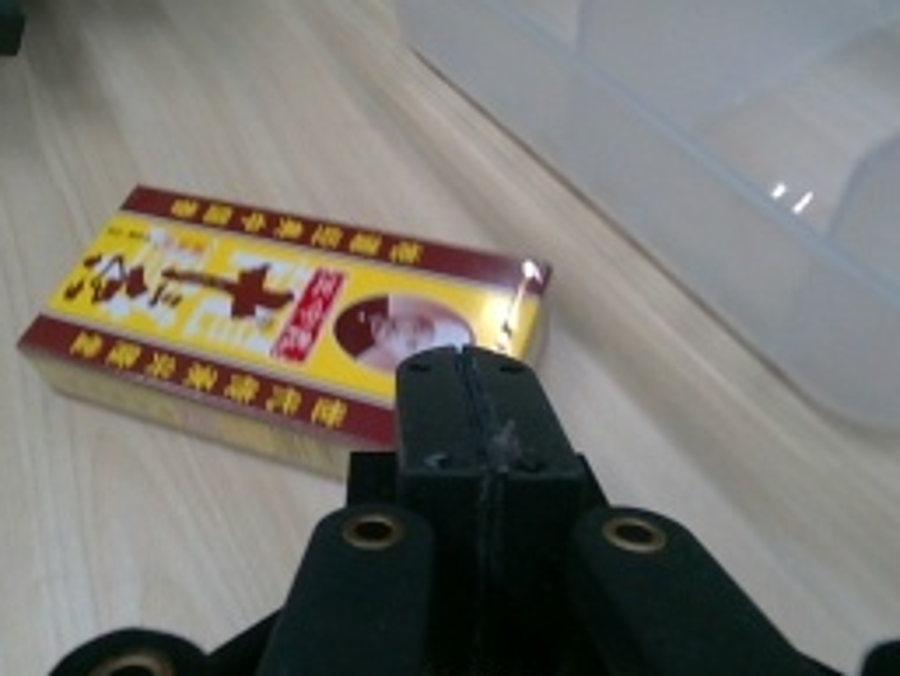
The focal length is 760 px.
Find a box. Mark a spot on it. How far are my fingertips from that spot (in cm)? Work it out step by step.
Where the fingertips would meet: at (440, 394), depth ≈ 11.2 cm
Box: at (236, 320), depth ≈ 18.2 cm
Forward = object depth - fingertip depth = 18.2 - 11.2 = 7.0 cm
Right of the fingertips ≈ -4.3 cm
Down from the fingertips ≈ -1.4 cm
Total distance = √(forward² + right² + down²) = √(7.0² + (-4.3)² + (-1.4)²) = 8.3 cm
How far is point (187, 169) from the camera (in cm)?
25.3
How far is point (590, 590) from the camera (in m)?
0.07
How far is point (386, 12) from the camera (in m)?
0.29
